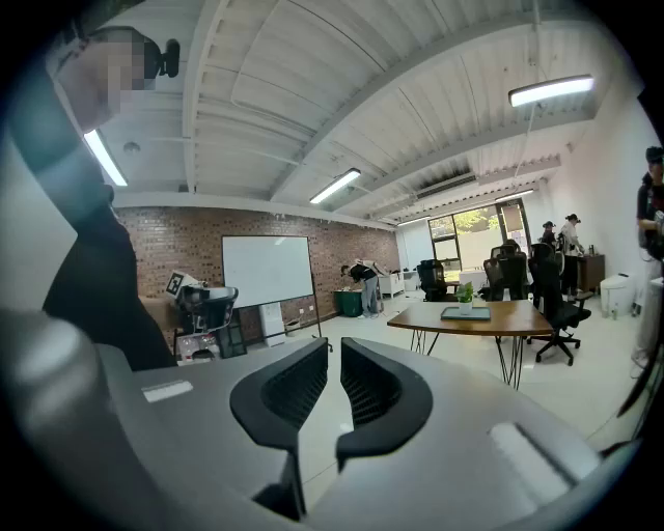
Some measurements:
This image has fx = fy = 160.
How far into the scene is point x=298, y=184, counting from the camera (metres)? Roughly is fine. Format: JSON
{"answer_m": 2.8}
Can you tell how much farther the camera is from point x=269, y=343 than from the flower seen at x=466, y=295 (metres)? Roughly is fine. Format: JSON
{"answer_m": 1.5}
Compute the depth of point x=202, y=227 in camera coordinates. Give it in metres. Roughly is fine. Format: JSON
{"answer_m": 2.1}
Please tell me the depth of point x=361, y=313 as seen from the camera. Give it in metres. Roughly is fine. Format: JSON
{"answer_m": 3.6}
